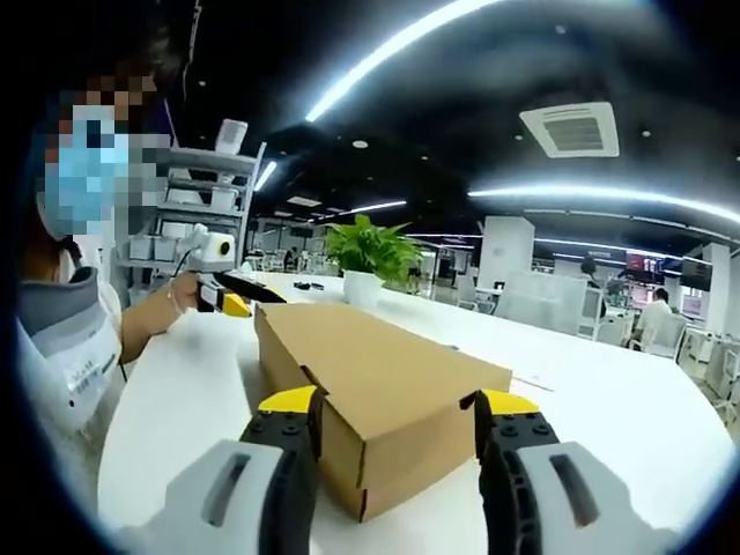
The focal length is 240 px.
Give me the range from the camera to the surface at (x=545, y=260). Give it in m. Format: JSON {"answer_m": 5.268}
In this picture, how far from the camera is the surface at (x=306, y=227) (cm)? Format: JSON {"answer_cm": 550.8}
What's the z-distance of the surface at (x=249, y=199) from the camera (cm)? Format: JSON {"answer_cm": 201.6}
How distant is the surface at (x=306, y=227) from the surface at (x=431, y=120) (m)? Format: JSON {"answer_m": 4.074}
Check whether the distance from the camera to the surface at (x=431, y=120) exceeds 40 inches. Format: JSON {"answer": true}
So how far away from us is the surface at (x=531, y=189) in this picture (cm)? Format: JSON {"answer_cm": 319.0}
